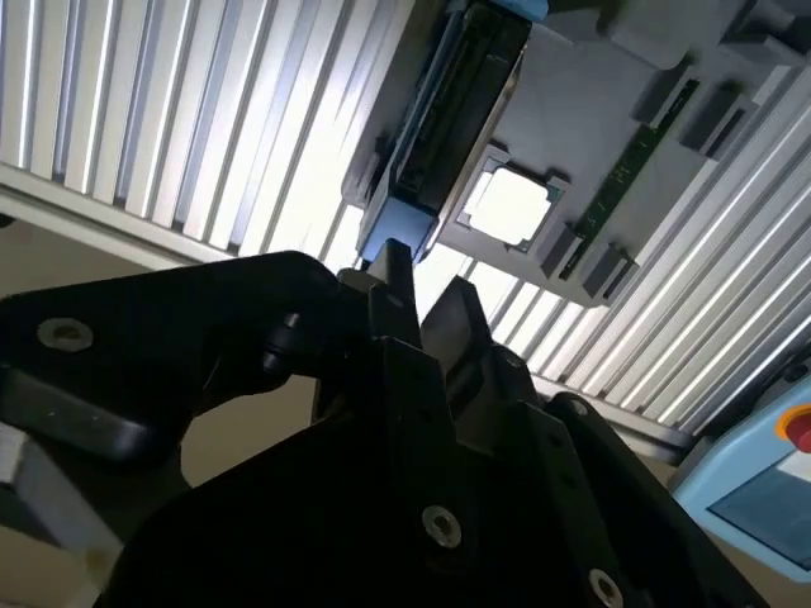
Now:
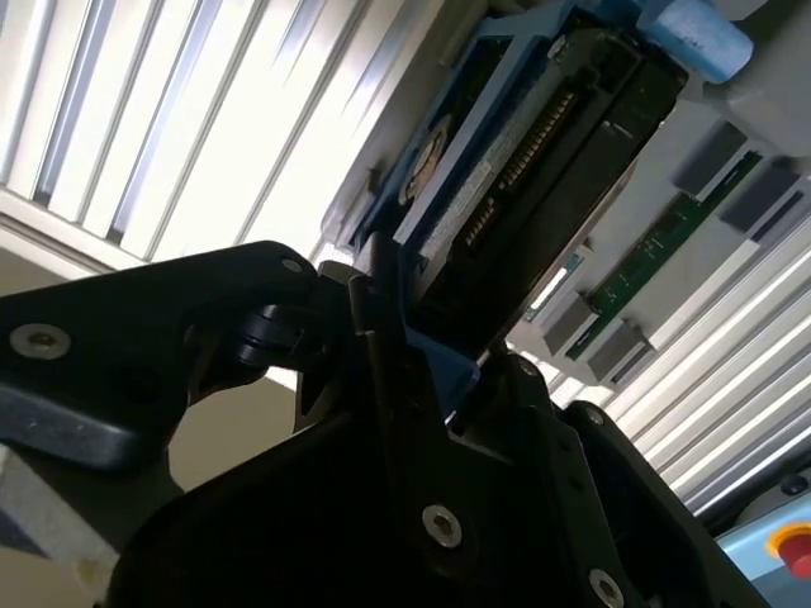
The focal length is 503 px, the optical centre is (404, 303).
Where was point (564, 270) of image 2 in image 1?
[548, 203]
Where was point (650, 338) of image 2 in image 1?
[636, 257]
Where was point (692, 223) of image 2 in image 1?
[649, 148]
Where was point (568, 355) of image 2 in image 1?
[561, 277]
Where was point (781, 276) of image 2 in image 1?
[746, 188]
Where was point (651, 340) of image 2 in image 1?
[637, 257]
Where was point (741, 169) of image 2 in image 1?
[684, 95]
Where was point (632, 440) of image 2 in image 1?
[636, 353]
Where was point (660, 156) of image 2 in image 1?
[618, 95]
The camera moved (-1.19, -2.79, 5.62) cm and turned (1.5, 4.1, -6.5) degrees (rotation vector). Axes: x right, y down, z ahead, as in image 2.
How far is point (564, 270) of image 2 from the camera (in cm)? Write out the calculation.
In image 1: (548, 203)
Lens distortion: small
Corrected for the turn = (548, 203) rotated by (-1.5, -4.1, 6.5) degrees = (519, 233)
Parallax in x = 519 - 564 = -45 px
Pixels from centre = 519 - 404 = 115 px
Depth = (focal length · move right - pixels from centre · move ahead) / parallax = (503 · (-1.19) - 115 · 5.62) / (-45) = (-598.57 - 646.3) / (-45) = -1244.87 / (-45) = 27.7 cm
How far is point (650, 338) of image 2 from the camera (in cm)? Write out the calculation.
In image 1: (636, 257)
Lens distortion: small
Corrected for the turn = (636, 257) rotated by (-1.5, -4.1, 6.5) degrees = (596, 295)
Parallax in x = 596 - 650 = -54 px
Pixels from centre = 596 - 404 = 192 px
Depth = (focal length · move right - pixels from centre · move ahead) / parallax = (503 · (-1.19) - 192 · 5.62) / (-54) = (-598.57 - 1079.04) / (-54) = -1677.61 / (-54) = 31.1 cm
